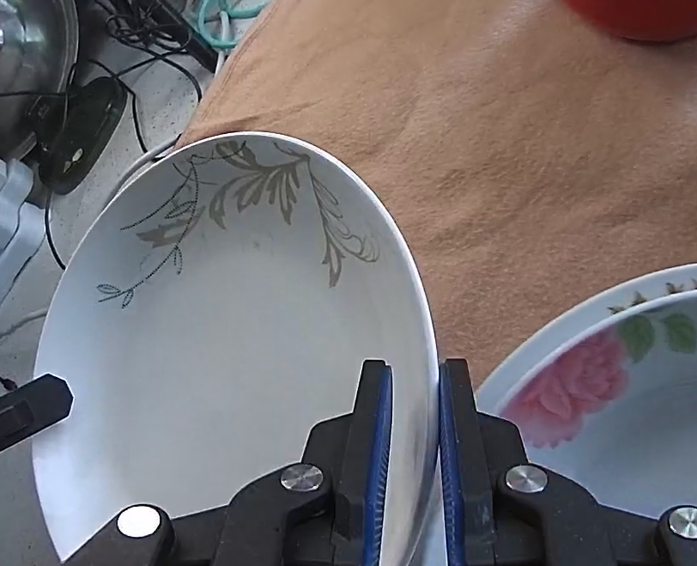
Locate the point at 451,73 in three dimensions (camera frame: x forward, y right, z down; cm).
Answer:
(24.9, 5.1, -10.6)

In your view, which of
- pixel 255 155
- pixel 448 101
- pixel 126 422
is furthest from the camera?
pixel 448 101

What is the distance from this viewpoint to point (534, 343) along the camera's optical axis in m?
0.166

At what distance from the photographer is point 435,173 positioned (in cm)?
23.7

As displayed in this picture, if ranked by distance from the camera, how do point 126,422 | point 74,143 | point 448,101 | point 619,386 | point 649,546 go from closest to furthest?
1. point 649,546
2. point 619,386
3. point 126,422
4. point 448,101
5. point 74,143

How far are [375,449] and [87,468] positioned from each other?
151mm

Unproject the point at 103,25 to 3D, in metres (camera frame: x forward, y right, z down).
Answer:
(0.548, -0.313, -0.305)

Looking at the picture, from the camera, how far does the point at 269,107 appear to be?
30.7cm

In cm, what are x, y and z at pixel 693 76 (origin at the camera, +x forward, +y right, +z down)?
(18.5, 15.2, -9.0)

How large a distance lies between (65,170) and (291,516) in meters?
0.496

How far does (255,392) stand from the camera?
0.175 m

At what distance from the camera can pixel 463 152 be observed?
23.1 cm

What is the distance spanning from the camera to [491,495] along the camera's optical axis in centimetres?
7.9

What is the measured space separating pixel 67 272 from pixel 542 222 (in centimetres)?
19.9

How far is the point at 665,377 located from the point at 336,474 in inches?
4.42

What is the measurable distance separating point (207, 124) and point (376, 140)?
128 mm

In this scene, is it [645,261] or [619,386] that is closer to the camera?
[619,386]

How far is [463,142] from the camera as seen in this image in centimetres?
23.3

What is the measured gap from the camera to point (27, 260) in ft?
1.551

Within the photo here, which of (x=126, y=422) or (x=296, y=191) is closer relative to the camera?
(x=296, y=191)

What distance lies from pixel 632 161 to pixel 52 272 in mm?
470

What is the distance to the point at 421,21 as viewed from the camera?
0.893ft

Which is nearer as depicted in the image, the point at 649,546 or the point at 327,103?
the point at 649,546
